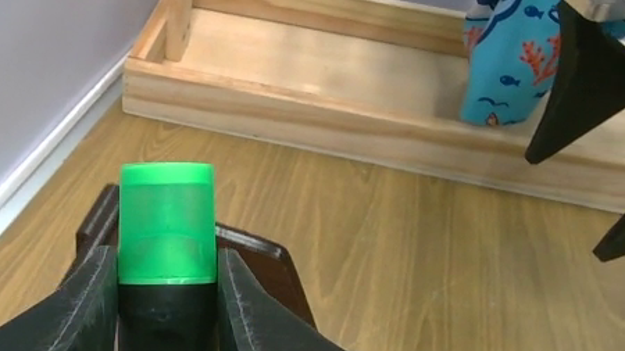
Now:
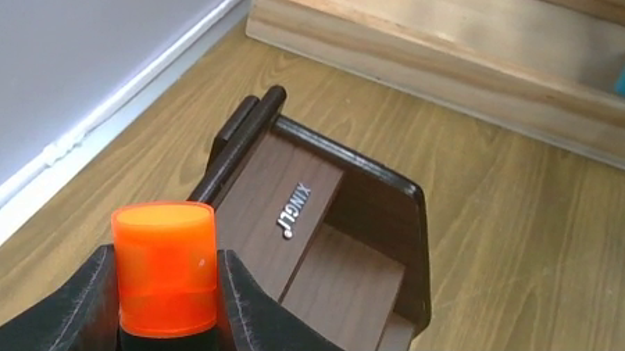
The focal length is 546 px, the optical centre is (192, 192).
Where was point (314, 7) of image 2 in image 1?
[182, 79]
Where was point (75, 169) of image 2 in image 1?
out of view
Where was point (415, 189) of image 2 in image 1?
[281, 251]
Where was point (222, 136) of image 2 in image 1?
[84, 230]
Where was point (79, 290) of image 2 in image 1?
on the gripper
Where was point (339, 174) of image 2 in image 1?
hidden
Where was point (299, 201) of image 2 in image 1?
hidden
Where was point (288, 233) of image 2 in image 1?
hidden
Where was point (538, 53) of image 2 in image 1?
[395, 91]
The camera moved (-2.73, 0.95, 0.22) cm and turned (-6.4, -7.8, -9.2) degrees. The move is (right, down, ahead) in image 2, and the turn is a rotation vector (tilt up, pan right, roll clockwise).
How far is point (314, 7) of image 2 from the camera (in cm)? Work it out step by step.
Same point in image 1: (182, 79)
Lens distortion: small
Without the rotation = (182, 79) rotated by (6.4, 7.8, 9.2) degrees = (281, 18)
Parallax in x = 281 - 314 = -33 px
Pixels from centre = 281 - 192 = 89 px
Depth = (focal length × move right - pixels from centre × move ahead) / parallax = (546 × (-2.73) - 89 × 0.22) / (-33) = (-1490.58 - 19.58) / (-33) = -1510.16 / (-33) = 45.8 cm
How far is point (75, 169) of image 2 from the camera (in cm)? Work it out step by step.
Same point in image 1: out of view, so can't triangulate
Depth by eye ≈ 39.5 cm
